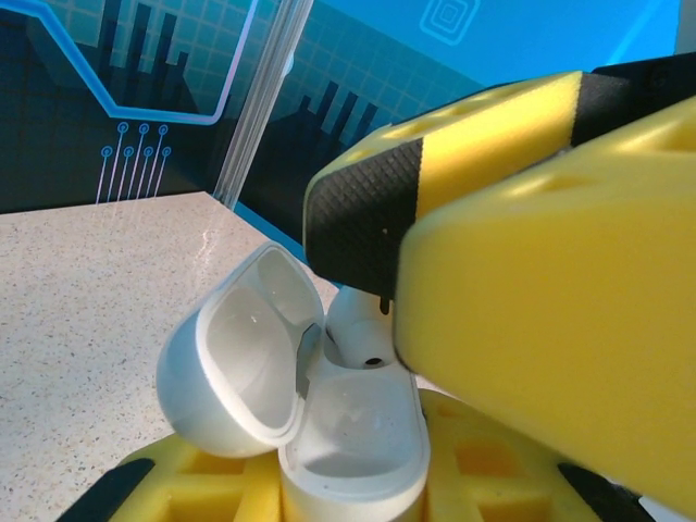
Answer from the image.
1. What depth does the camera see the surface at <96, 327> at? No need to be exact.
46 cm
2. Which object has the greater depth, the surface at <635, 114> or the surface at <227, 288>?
the surface at <635, 114>
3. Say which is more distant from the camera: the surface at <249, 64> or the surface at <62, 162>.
the surface at <249, 64>
